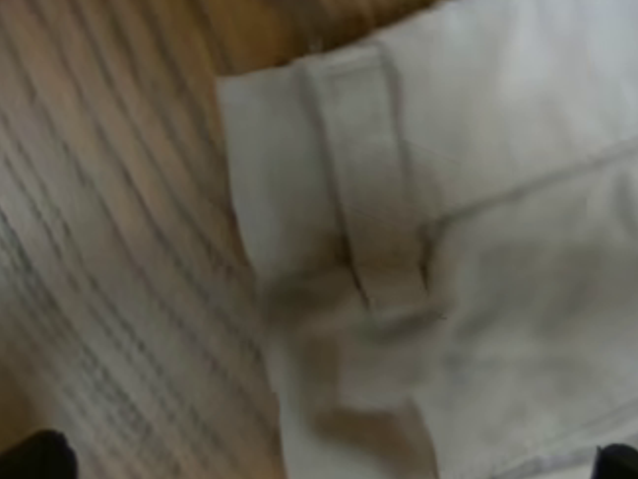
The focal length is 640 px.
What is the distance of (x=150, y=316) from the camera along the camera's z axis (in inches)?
5.73

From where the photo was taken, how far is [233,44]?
13.3cm

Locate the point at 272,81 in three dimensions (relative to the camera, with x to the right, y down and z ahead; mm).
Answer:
(-10, -33, 134)

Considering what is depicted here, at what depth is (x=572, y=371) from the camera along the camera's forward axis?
147 millimetres

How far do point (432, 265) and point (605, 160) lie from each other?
0.044m

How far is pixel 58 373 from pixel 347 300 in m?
0.069

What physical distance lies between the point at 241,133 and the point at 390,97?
3.2cm

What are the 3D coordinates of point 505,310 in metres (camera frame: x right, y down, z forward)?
(0.042, 0.016, 0.144)

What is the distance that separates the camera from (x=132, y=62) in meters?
0.134

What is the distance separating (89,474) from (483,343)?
99mm

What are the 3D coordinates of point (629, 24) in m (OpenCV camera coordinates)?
(0.065, -0.045, 0.131)

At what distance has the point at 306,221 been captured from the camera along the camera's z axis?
0.460 ft

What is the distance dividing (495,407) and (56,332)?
0.102 metres

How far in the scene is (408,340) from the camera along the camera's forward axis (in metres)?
0.143

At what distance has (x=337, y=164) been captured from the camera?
0.138m

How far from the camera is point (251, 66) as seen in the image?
0.438 ft

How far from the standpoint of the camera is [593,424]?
0.488 feet

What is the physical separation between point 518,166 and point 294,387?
0.228 feet
